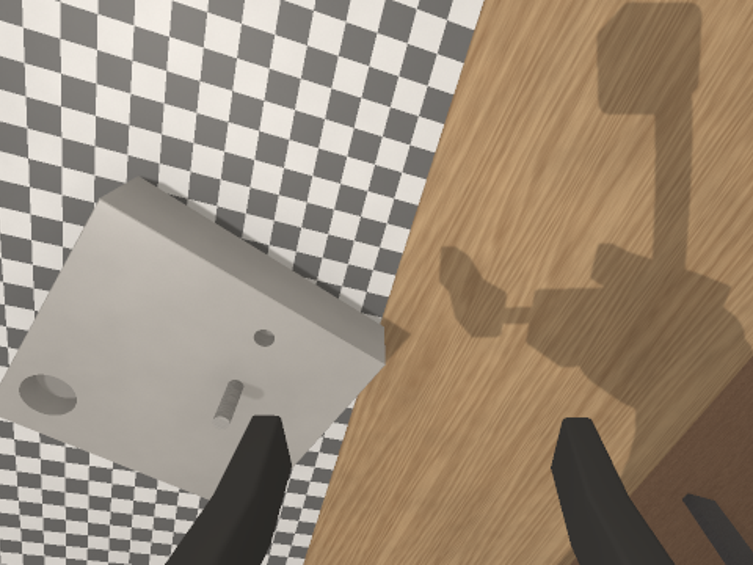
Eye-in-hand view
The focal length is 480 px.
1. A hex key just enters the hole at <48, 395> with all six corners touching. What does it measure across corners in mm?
Approx. 28mm
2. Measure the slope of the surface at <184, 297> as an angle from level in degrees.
Approx. 0°
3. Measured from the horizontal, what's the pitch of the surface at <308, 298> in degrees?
Approx. 90°
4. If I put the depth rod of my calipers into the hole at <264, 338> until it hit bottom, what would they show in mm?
Approx. 11mm
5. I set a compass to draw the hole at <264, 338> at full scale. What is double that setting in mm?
Approx. 11mm
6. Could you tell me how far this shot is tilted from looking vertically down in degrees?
Approx. 27°
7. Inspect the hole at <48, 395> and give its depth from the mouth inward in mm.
Approx. 14mm
